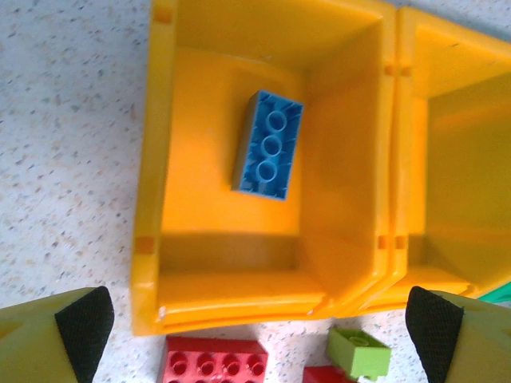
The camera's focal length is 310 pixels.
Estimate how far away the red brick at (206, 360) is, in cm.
19.0
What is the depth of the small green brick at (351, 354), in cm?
20.7
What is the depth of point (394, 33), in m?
0.158
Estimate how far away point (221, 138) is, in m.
0.203
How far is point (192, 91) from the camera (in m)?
0.197
